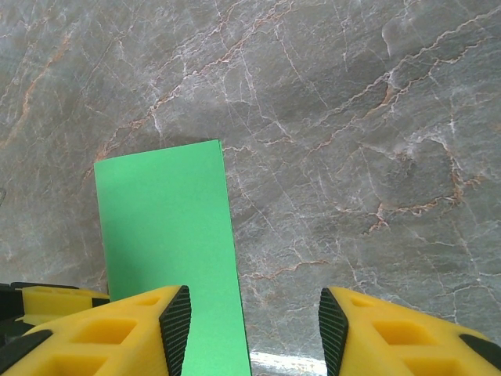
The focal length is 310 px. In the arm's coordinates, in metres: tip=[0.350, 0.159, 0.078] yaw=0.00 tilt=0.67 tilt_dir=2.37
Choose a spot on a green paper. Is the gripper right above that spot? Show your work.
Green paper: at (164, 207)
Going straight down, the gripper lands at: (318, 258)
Offset right in the image ≈ -0.091 m
Offset up in the image ≈ 0.022 m
Image right, in the arm's axes = (cos(yaw), sin(yaw)) = (cos(0.00), sin(0.00)) = (1.000, 0.000)
Image up, in the arm's axes = (-sin(yaw), cos(yaw)) = (0.000, 1.000)
Move = offset right · image right + offset up · image up = -0.091 · (1.000, 0.000) + 0.022 · (0.000, 1.000) = (-0.091, 0.022) m
New position = tip + move = (0.350, 0.159) + (-0.091, 0.022) = (0.259, 0.181) m
Distance to move = √((-0.091)² + 0.022²) = 0.094 m
Lined up (within 0.02 m)? 0.094 ≥ 0.02, so no
